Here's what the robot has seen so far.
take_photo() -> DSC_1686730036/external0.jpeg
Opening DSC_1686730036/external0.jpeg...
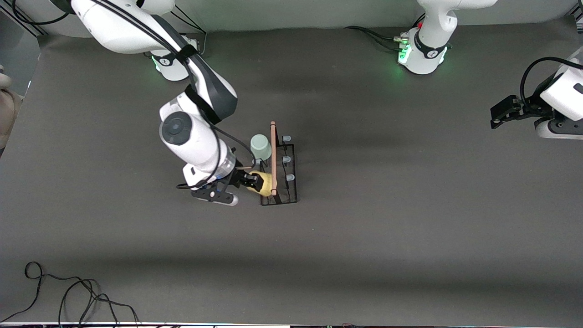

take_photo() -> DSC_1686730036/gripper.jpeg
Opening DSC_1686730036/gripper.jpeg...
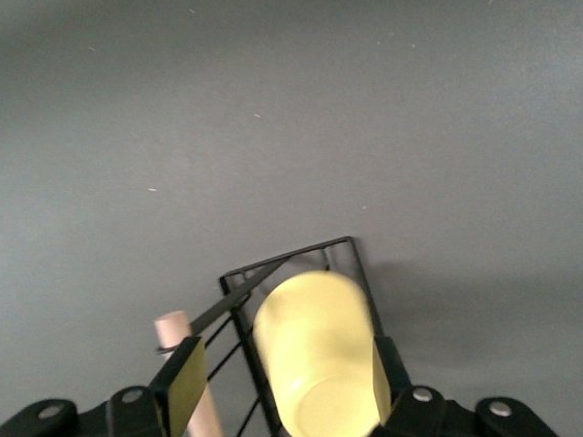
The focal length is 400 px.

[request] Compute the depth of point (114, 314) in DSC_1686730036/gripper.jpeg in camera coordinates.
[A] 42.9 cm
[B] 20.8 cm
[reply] [A]
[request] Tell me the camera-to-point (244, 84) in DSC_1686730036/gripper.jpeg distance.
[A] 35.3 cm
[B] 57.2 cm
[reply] [A]
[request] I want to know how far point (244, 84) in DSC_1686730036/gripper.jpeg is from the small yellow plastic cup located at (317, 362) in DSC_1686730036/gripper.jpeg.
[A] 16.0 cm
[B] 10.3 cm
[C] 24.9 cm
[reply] [C]
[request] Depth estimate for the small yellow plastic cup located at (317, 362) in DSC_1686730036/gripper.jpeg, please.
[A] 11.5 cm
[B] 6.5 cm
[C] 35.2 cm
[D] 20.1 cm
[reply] [D]
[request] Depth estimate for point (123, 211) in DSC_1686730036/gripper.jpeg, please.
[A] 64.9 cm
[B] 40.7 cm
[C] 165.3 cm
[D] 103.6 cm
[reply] [B]
